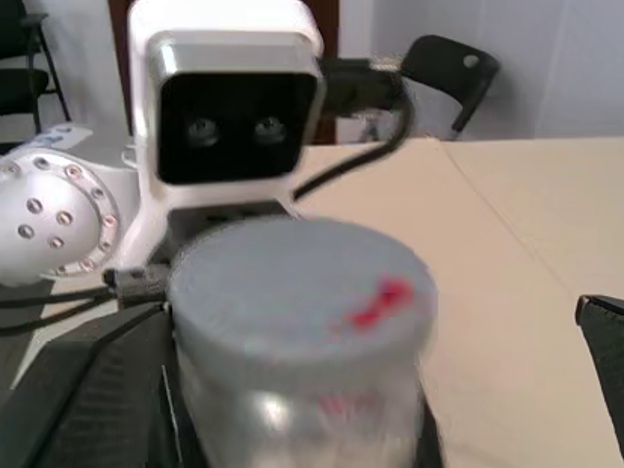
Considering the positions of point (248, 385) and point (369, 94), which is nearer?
point (248, 385)

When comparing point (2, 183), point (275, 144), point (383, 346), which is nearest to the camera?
point (383, 346)

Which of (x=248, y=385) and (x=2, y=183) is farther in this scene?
(x=2, y=183)

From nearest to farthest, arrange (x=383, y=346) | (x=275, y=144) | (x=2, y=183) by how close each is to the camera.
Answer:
(x=383, y=346) → (x=275, y=144) → (x=2, y=183)

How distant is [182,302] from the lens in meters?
0.10

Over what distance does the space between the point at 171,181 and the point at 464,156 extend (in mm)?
608

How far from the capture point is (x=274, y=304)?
0.318ft

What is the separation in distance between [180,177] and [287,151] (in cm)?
3.1

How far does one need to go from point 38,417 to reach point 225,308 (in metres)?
0.04

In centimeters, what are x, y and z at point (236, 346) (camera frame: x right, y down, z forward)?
(-1.1, 1.7, 8.9)

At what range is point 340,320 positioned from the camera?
9.2 centimetres

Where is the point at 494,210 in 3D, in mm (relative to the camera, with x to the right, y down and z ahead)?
(186, -24, 602)

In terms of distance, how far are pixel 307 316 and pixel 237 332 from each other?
0.037ft

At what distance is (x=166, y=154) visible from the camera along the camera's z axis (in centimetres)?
15.8

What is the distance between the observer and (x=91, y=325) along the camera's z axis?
3.27 inches

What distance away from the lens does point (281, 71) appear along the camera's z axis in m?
0.15

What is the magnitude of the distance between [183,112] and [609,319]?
0.10m

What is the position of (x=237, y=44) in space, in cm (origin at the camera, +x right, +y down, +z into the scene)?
(-1.8, -4.6, 14.7)

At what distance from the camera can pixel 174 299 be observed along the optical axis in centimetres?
10.4

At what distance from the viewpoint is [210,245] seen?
12.2cm

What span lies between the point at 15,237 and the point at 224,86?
0.13m

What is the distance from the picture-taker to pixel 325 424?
0.314ft
